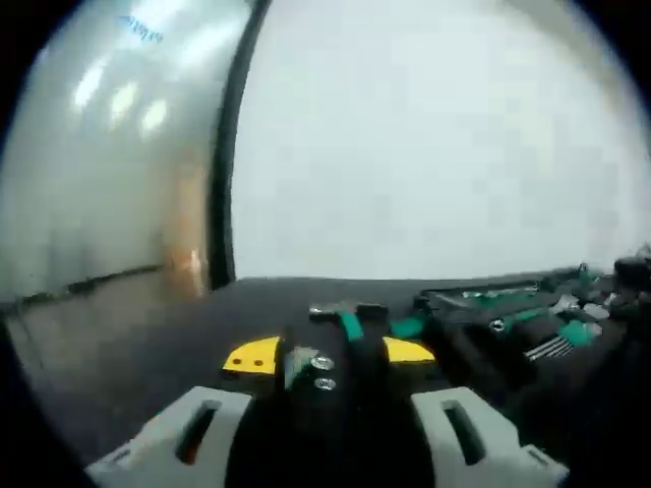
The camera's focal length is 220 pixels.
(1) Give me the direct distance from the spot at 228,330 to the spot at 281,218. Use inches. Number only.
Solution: 13.6
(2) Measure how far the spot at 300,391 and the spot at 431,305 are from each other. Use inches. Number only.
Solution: 7.2
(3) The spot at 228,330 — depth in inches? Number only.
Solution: 8.9
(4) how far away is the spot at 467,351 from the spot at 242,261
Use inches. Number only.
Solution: 21.5
